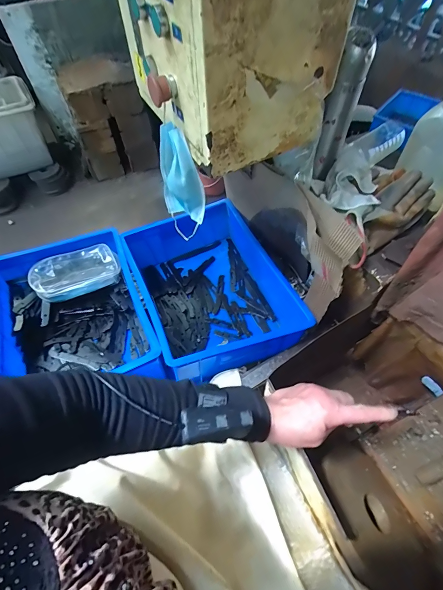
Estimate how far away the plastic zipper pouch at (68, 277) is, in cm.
74.3
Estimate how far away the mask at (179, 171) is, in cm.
54.5
